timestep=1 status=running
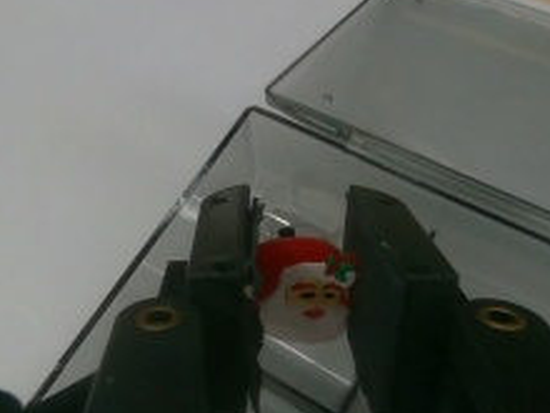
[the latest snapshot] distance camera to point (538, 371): 6 cm
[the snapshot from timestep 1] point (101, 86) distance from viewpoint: 22 cm
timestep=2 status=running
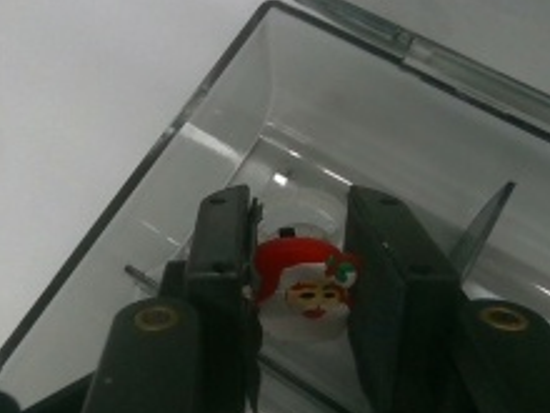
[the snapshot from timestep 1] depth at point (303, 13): 24 cm
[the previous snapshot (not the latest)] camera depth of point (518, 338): 7 cm
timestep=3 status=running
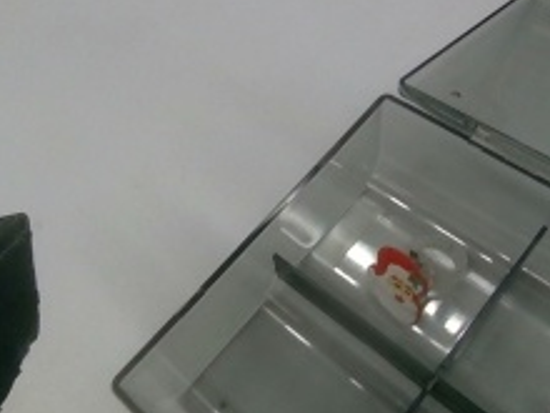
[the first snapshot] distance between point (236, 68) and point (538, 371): 19 cm
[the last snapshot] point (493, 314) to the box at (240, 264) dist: 9 cm
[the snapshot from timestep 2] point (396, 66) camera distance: 11 cm
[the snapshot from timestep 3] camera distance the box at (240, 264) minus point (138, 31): -11 cm
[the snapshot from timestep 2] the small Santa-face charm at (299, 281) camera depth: 9 cm
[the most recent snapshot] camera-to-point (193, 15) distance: 27 cm
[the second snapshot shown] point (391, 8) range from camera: 17 cm
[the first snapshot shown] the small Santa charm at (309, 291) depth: 9 cm
